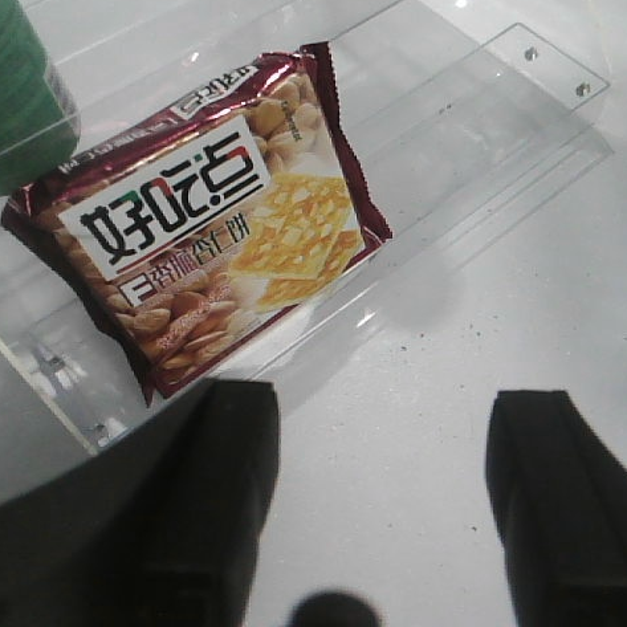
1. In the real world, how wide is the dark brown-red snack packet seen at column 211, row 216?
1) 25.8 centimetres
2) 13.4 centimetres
2
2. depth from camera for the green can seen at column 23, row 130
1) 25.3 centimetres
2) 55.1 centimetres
1
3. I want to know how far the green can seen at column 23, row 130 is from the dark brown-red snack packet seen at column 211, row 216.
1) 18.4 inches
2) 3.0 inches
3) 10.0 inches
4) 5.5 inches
2
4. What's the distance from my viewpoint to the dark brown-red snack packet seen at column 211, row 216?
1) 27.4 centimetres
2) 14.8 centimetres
1
